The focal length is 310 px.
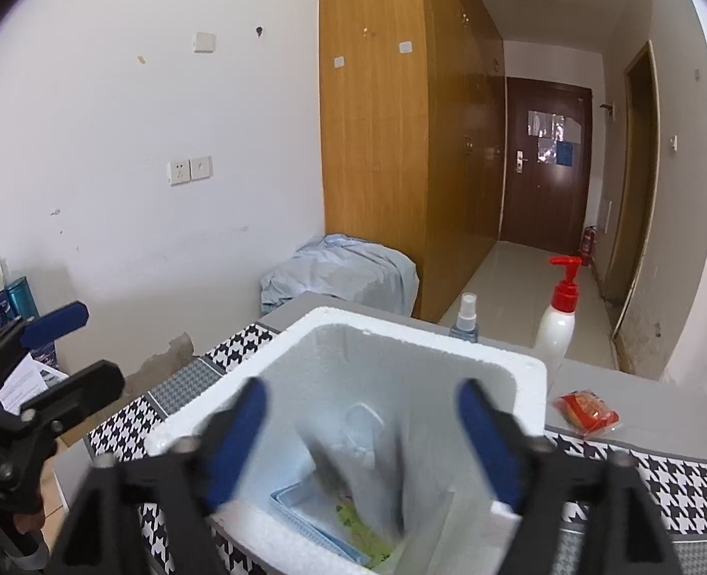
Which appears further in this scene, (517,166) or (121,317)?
(517,166)

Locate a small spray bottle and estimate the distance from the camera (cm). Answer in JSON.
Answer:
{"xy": [465, 320], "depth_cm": 33.8}

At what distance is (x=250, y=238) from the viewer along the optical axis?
1286mm

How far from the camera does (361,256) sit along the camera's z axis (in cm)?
142.7

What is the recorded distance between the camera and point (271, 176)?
4.244 ft

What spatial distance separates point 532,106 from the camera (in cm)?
263.3

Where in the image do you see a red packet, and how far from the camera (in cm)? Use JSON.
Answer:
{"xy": [586, 413], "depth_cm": 27.0}

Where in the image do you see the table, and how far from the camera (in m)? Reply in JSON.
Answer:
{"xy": [614, 386], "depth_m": 0.320}

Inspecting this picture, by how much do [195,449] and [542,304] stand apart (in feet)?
8.13

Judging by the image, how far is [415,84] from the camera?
1.11 m

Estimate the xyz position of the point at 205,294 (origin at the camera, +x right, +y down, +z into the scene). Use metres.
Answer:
(-0.598, 0.022, 1.155)

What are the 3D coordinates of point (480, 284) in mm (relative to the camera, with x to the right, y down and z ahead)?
(1044, -31, 2409)

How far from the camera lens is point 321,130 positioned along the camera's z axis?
1.46 m

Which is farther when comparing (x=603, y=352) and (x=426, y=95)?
(x=603, y=352)

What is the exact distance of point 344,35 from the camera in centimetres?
115.6

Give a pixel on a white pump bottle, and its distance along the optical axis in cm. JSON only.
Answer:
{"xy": [559, 325], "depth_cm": 24.9}

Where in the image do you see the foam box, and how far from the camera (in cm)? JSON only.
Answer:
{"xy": [528, 365], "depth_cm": 16.8}

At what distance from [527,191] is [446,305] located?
7.156 ft

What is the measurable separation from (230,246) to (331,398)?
111.0cm

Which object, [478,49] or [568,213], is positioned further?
[568,213]

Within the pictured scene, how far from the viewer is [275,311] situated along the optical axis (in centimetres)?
57.6

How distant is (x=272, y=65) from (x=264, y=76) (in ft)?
0.25

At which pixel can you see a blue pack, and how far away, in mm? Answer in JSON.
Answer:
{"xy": [306, 512], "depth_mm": 210}
